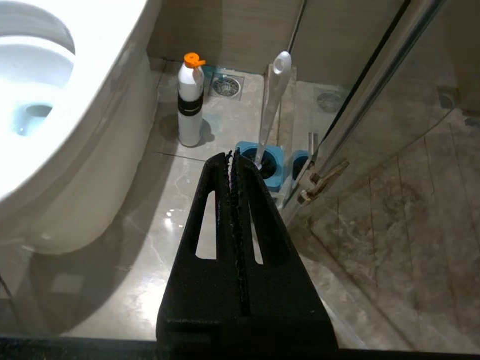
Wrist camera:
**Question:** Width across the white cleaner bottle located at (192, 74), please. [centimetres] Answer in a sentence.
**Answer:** The breadth of the white cleaner bottle located at (192, 74) is about 5.7 cm.

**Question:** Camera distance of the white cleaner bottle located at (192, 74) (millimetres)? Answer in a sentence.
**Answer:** In camera coordinates, the white cleaner bottle located at (192, 74) has a depth of 679 mm.

